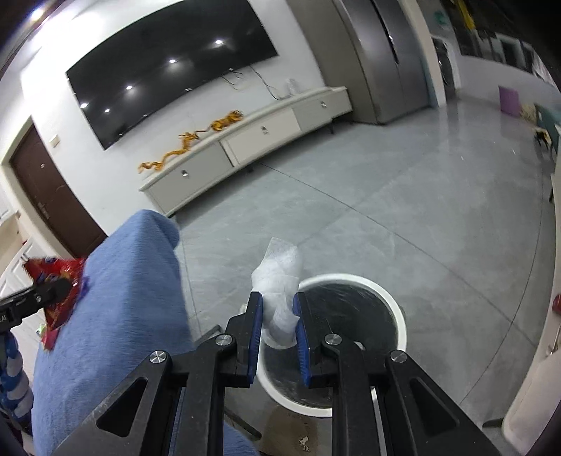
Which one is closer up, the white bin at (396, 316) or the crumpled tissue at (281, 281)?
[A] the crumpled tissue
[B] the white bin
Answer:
A
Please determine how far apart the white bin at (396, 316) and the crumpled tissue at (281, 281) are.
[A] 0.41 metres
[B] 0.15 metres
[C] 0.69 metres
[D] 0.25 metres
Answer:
D
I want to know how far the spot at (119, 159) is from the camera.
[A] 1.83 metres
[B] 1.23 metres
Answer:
B
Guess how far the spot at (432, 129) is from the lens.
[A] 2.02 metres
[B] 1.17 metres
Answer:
B
